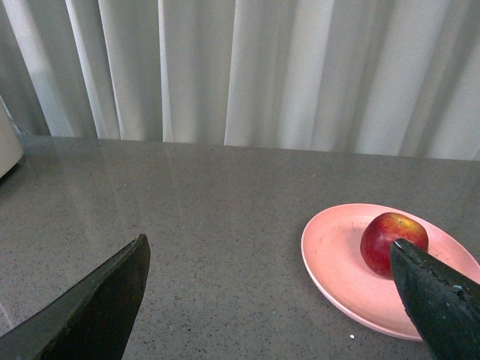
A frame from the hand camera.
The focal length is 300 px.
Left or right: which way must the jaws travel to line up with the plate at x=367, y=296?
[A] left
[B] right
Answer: [B]
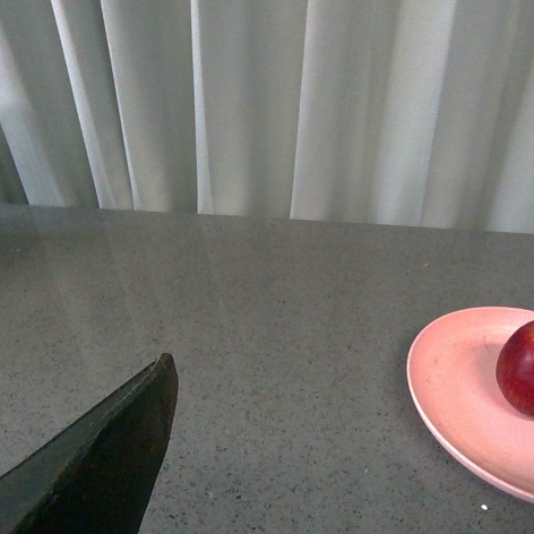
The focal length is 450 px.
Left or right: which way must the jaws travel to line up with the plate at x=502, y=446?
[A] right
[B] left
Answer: [A]
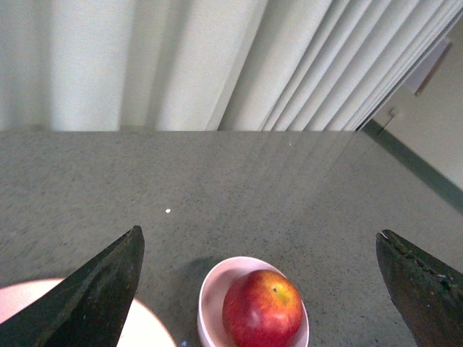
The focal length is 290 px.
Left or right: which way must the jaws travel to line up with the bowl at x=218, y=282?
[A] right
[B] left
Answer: [B]
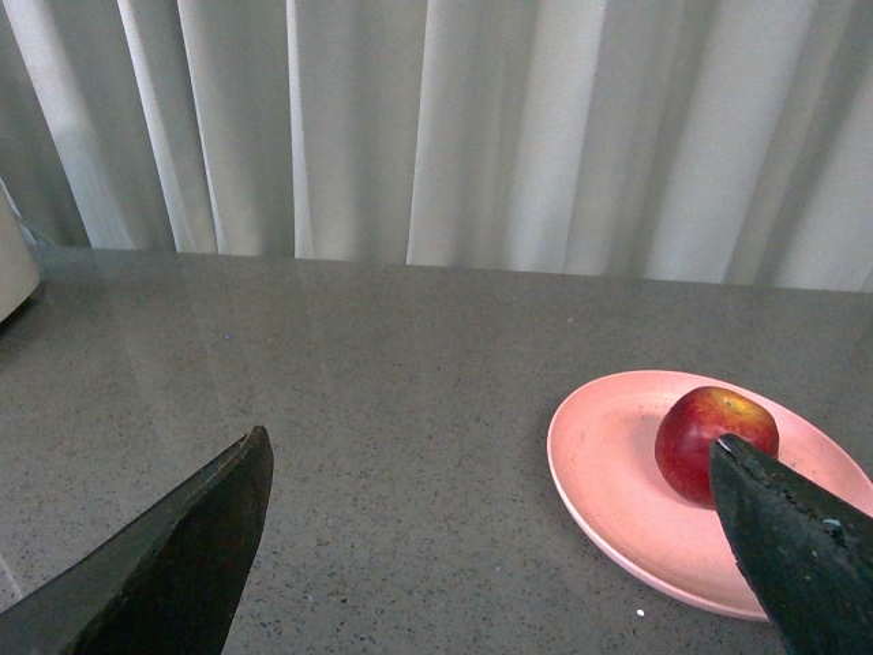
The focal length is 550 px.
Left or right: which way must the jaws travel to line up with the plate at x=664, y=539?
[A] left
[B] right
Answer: [B]
